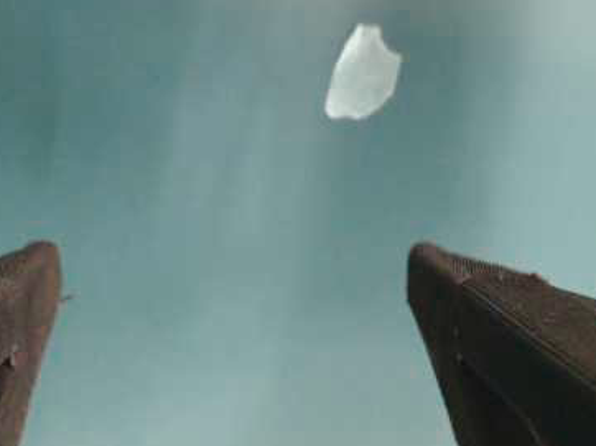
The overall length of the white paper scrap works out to 1.7 cm.
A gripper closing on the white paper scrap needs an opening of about 1.2 cm.
